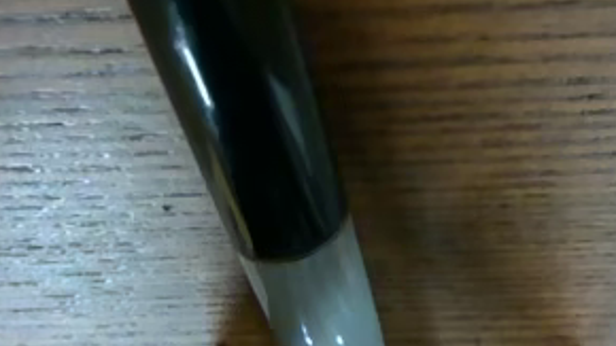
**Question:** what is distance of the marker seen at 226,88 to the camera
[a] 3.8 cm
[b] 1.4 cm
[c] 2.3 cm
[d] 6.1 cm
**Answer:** [d]

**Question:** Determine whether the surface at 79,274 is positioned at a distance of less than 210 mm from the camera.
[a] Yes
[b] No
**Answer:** [a]

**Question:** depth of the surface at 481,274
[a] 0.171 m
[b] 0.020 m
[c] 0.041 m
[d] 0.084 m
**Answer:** [d]

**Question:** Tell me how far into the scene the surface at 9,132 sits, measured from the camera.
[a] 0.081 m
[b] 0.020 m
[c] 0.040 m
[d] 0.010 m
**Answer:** [a]

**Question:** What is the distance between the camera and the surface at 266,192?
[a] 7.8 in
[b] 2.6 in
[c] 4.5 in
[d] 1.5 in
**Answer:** [b]

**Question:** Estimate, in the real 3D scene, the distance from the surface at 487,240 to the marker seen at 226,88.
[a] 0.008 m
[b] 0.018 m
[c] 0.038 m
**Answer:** [c]

